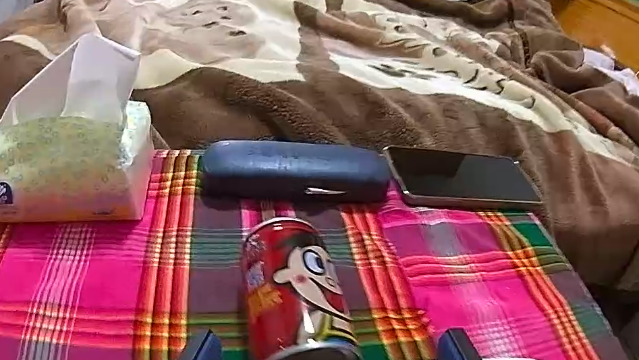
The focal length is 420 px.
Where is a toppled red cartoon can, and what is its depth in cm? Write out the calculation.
Location: (297, 300)
Opposite edges: (246, 313), (344, 303)
Span in the image = √((344 - 246)² + (313 - 303)²) = 99 px
Real span ≈ 4.7 cm
Depth = focal length × real span / span in the image = 420 × 4.7 / 99 = 19.9 cm
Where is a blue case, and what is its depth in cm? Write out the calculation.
Location: (293, 169)
Opposite edges: (201, 168), (392, 175)
Span in the image = √((392 - 201)² + (175 - 168)²) = 191 px
Real span ≈ 14.7 cm
Depth = focal length × real span / span in the image = 420 × 14.7 / 191 = 32.3 cm
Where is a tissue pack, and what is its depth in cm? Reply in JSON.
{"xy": [61, 165], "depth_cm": 23.0}
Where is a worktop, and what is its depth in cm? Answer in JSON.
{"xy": [54, 294], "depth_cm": 20.9}
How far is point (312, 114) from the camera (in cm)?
47.7
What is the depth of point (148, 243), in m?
0.26
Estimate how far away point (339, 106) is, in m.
0.51
